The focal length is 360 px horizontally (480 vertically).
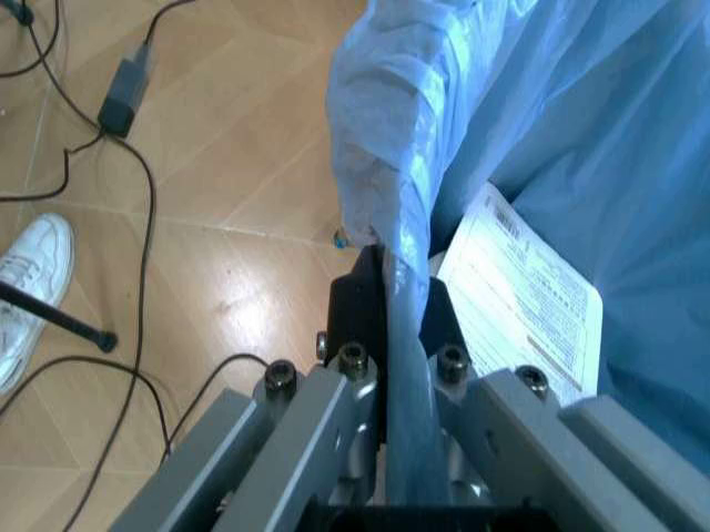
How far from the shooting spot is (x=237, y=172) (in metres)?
0.845

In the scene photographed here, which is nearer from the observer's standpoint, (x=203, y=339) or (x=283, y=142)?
(x=203, y=339)

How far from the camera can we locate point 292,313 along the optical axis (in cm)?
81.9

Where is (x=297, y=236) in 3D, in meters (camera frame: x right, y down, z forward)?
(-0.130, -0.051, 0.849)

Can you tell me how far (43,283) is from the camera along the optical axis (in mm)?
692

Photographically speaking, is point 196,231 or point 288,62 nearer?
point 196,231

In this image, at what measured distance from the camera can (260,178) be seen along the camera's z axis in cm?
85.2

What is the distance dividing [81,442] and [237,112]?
622mm

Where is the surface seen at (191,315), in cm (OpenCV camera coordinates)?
(-35.1, 8.1, 77.6)

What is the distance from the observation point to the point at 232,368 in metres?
0.774

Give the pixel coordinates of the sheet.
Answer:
[521,299]

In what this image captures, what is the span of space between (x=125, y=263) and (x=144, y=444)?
0.946 feet

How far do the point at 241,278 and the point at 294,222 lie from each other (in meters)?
0.157

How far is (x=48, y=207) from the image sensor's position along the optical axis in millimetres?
753

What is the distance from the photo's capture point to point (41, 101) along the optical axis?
784 mm

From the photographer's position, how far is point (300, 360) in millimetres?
804

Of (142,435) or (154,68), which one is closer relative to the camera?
(142,435)

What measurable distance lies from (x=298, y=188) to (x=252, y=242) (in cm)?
14.7
